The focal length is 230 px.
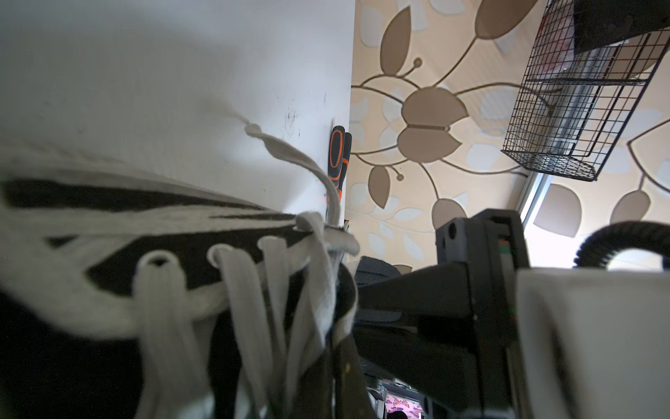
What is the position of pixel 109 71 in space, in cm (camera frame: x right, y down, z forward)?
(-7.6, -4.4, 7.9)

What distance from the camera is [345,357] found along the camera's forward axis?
2.95 inches

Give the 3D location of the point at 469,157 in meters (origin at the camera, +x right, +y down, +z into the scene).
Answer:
(0.300, -0.107, 0.519)

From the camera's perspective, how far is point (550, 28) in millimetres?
355

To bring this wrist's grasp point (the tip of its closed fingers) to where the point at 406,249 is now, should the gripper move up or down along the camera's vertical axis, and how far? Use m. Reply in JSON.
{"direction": "down", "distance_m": 0.055}

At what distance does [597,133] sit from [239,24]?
1.937 ft

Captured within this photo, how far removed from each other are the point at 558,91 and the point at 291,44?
50.0 centimetres

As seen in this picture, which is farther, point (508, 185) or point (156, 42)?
point (508, 185)

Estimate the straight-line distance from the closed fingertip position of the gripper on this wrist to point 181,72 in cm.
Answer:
12.9

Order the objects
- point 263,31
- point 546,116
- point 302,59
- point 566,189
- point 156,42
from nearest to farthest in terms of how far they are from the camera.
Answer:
1. point 156,42
2. point 263,31
3. point 302,59
4. point 546,116
5. point 566,189

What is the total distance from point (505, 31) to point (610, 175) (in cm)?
33.3

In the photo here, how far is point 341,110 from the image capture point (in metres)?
0.397

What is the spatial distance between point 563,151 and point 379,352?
55.4 centimetres

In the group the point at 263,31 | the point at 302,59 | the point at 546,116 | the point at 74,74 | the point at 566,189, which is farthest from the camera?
the point at 566,189

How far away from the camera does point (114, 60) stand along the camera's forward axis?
0.263 feet

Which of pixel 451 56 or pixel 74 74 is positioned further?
pixel 451 56

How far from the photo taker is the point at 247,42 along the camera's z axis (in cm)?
14.5

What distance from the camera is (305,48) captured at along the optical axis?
22.8 centimetres

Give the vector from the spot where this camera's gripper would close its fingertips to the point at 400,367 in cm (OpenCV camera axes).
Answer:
(3.1, 2.0, 1.5)

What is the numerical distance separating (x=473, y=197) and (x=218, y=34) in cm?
58.1

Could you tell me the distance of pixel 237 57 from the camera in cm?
13.8

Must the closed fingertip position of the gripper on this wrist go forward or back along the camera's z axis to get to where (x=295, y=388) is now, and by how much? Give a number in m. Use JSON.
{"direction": "back", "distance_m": 0.028}

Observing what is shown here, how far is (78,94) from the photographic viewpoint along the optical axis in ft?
0.237

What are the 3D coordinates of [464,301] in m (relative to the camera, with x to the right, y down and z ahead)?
(0.064, 0.042, 0.115)

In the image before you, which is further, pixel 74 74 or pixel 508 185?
pixel 508 185

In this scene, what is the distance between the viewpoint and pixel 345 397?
2.45 inches

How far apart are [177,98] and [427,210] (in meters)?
0.581
